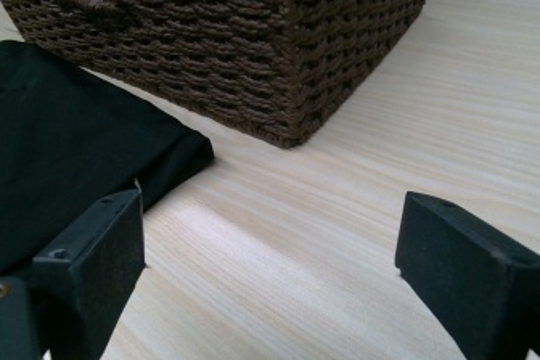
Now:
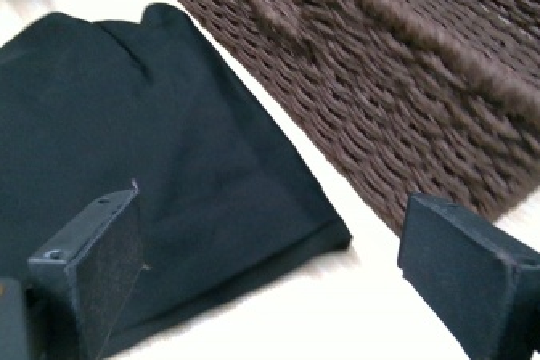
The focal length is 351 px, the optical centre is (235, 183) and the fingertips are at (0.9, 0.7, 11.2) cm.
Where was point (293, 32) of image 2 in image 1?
[113, 7]
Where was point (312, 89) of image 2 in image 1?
[148, 49]
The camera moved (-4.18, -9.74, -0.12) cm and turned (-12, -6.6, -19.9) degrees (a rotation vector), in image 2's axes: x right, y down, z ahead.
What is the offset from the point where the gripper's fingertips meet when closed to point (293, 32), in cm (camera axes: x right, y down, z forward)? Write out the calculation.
Match in image 1: (113, 7)
Lens distortion: small
Corrected for the turn = (113, 7) rotated by (12, 6.6, 19.9) degrees = (229, -120)
Disparity in y = -120 - 32 = -152 px
Pixels from centre = -120 - 183 = -303 px
Depth = (focal length × move down - pixels from centre × move ahead) / disparity = (351 × (-9.74) - (-303) × (-0.12)) / (-152) = (-3418.74 - 36.36) / (-152) = -3455.1 / (-152) = 22.7 cm
Right of the camera = (x - centre x) × depth / focal length = (293 - 235) × 22.7 / 351 = 3.8 cm
Down from the camera = (y - centre y) × depth / focal length = (32 - 183) × 22.7 / 351 = -9.8 cm
Offset = (right, down, depth) - fingertips = (3.8, -9.8, 22.7) - (0.9, 0.7, 11.2) = (2.9, -10.5, 11.5) cm
Would closing now pinch that exact spot? no
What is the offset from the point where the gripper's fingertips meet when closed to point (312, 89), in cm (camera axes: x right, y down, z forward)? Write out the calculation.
Match in image 1: (148, 49)
Lens distortion: small
Corrected for the turn = (148, 49) rotated by (12, 6.6, 19.9) degrees = (251, -58)
Disparity in y = -58 - 89 = -147 px
Pixels from centre = -58 - 183 = -241 px
Depth = (focal length × move down - pixels from centre × move ahead) / disparity = (351 × (-9.74) - (-241) × (-0.12)) / (-147) = (-3418.74 - 28.92) / (-147) = -3447.66 / (-147) = 23.5 cm
Right of the camera = (x - centre x) × depth / focal length = (312 - 235) × 23.5 / 351 = 5.2 cm
Down from the camera = (y - centre y) × depth / focal length = (89 - 183) × 23.5 / 351 = -6.3 cm
Offset = (right, down, depth) - fingertips = (5.2, -6.3, 23.5) - (0.9, 0.7, 11.2) = (4.3, -7.0, 12.3) cm
Would closing now pinch that exact spot? no
